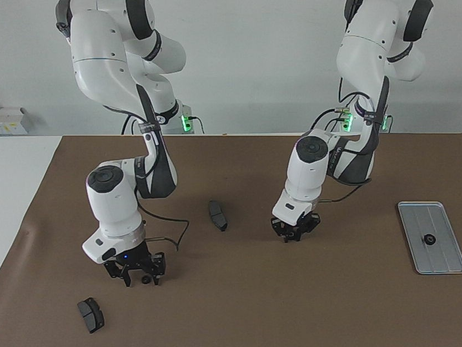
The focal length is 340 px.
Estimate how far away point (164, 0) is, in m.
1.452
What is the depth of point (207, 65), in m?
1.696
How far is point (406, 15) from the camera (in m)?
0.797
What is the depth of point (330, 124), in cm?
144.2
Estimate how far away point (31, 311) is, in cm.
85.7
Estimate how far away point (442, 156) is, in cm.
119.6
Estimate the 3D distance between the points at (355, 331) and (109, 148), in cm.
98.4
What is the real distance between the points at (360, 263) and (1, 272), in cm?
97.2
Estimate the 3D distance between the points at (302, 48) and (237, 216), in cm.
103.0
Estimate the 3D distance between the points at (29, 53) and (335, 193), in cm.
159.1
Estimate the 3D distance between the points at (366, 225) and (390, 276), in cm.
16.8
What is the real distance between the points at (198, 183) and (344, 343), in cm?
64.4
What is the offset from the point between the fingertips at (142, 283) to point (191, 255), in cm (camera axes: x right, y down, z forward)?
11.5, -6.4, 6.0
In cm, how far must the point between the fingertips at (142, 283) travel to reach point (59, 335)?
21.6
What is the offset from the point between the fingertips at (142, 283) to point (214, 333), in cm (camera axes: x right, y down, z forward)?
20.0, 10.8, -6.5
